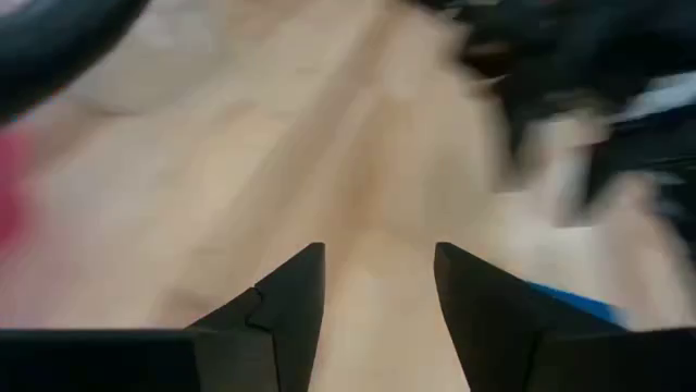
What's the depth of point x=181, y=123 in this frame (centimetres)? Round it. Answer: Approximately 23 centimetres
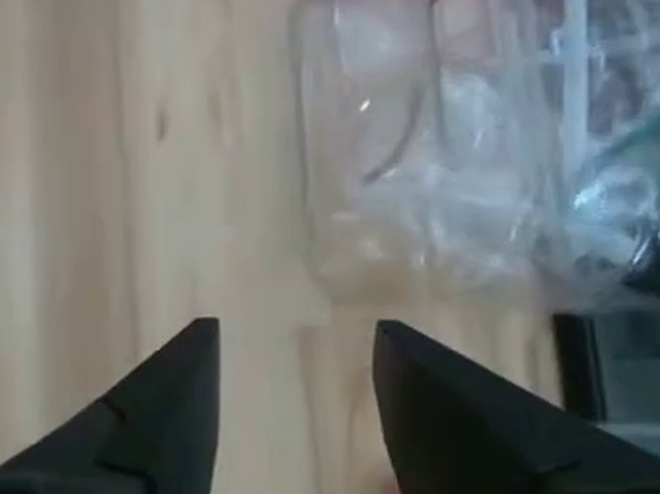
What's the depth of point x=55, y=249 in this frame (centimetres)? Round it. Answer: Approximately 20 centimetres
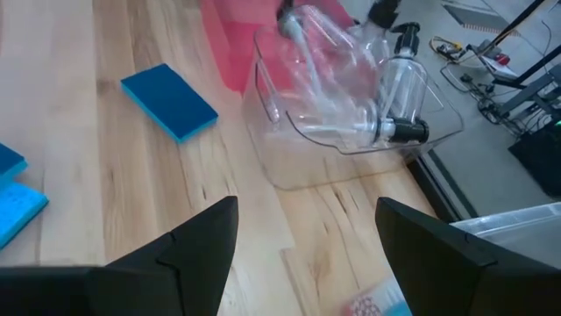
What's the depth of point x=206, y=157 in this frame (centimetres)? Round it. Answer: Approximately 33 centimetres
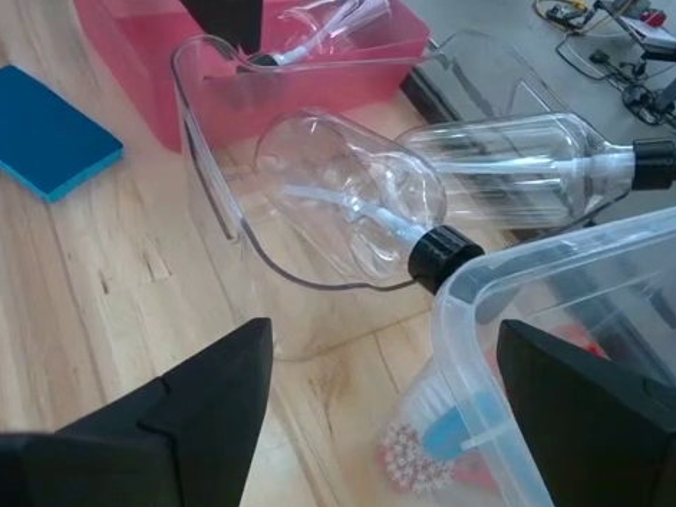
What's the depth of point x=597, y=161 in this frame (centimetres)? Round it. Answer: Approximately 28 centimetres
